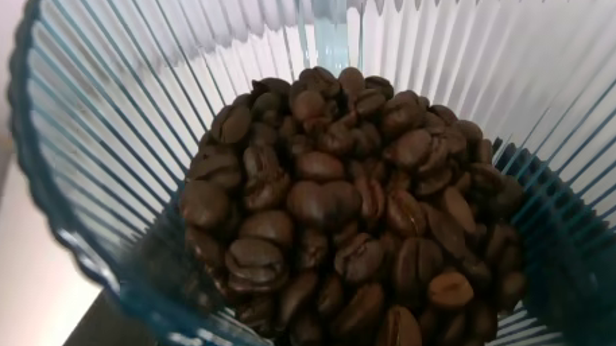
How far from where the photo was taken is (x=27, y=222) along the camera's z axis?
1.213 ft

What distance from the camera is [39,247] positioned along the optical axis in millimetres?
349

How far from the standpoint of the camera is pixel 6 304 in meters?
0.336

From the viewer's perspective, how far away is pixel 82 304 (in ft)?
0.993

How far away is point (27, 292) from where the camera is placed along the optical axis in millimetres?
332

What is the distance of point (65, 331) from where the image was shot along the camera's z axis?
0.299 meters
